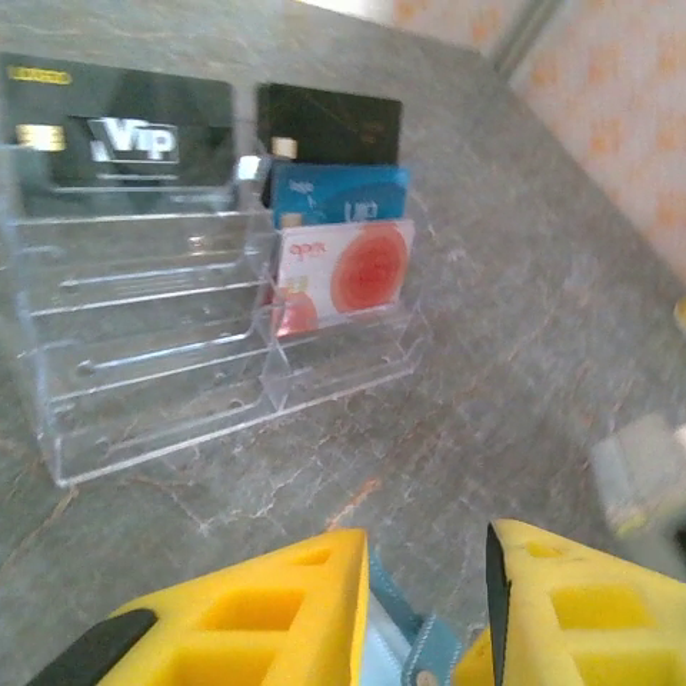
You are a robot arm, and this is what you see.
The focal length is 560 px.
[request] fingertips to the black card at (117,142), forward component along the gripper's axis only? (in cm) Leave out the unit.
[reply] 15.7
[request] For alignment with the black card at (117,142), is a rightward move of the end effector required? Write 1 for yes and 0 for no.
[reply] 0
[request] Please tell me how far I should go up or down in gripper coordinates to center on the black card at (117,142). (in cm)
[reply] up 4.9
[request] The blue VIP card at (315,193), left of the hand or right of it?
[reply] left
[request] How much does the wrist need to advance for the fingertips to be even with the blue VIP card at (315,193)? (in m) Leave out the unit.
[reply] 0.207
